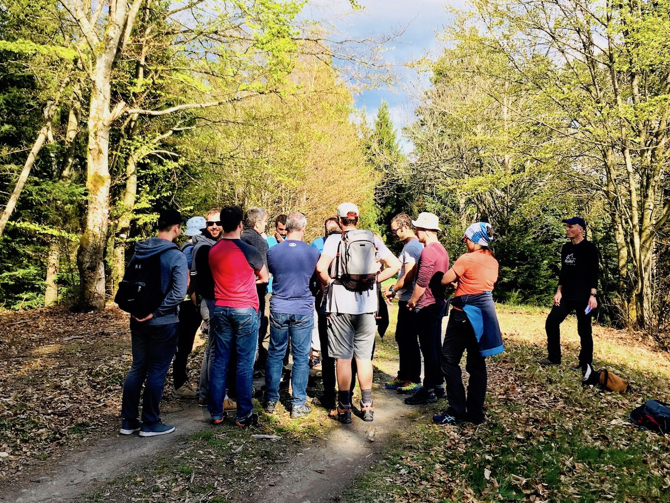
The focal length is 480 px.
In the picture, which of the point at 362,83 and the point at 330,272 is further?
the point at 362,83

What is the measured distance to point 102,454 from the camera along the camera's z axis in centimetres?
424

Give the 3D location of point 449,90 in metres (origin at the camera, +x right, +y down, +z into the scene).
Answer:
(5.29, -7.46, 22.31)

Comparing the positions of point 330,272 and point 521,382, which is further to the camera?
point 521,382

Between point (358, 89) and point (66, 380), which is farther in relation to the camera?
point (358, 89)

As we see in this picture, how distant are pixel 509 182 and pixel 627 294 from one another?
4.33m

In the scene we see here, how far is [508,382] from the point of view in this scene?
7034 mm

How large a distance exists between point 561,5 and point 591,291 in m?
8.50

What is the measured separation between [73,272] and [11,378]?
26.8 feet

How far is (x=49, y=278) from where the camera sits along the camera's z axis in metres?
15.5

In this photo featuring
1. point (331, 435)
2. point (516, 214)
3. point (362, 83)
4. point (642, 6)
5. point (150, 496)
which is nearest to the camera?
point (150, 496)

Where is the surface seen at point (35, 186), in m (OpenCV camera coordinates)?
(-8.68, -1.88, 13.61)

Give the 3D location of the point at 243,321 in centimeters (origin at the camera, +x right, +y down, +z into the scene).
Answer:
(-90, 68, 464)

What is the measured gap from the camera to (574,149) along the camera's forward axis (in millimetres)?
13024

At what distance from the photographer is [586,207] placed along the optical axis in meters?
15.8

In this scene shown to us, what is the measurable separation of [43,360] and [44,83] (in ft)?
34.6

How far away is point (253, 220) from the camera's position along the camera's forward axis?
17.2 ft

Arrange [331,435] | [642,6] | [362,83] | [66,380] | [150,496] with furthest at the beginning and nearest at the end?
[362,83], [642,6], [66,380], [331,435], [150,496]

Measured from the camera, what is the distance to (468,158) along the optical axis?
2111 cm

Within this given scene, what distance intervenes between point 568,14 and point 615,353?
8.13 m

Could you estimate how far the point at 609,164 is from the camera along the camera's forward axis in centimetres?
1259

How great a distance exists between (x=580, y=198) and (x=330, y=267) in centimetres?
1279

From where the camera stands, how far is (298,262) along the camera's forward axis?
15.9ft
